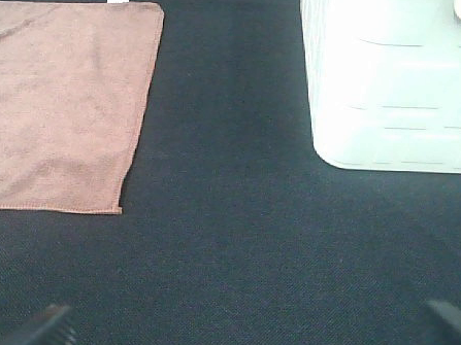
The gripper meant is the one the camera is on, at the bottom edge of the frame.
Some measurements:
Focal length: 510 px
finger-to-towel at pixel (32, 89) gap: 44.8 centimeters
lateral gap from the gripper to the white container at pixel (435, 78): 13.3 centimeters right
tool-frame up/down offset to the white container: 2.9 centimeters up
the white container forward offset from the fingertips along the tool axis: 25.3 centimeters
